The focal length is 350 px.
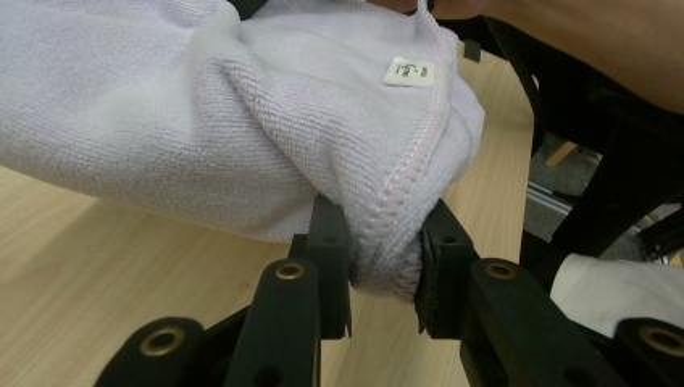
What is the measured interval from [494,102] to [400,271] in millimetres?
331

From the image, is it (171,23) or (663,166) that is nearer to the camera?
(171,23)

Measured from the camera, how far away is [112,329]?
168 mm

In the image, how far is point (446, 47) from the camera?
0.134 metres

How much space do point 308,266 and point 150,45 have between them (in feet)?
0.302

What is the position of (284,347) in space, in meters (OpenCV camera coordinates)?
(-0.009, 0.023, 0.052)

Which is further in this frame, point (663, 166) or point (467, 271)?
point (663, 166)

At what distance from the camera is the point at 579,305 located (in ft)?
0.941

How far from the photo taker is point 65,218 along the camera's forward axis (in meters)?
0.195

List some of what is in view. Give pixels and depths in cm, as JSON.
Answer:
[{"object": "small white label", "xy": [412, 73], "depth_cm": 12.3}, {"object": "lavender towel", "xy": [244, 121], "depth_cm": 9.4}]

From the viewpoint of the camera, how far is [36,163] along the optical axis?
0.095 metres

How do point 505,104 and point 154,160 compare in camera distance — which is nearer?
point 154,160

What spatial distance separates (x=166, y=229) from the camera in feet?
0.671

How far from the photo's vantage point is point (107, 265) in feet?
0.608

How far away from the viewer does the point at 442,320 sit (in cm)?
8.0

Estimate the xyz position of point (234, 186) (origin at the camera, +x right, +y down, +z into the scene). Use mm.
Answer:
(-31, -2, 99)

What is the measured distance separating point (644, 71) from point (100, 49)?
0.360 m

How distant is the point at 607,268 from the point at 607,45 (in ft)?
0.611
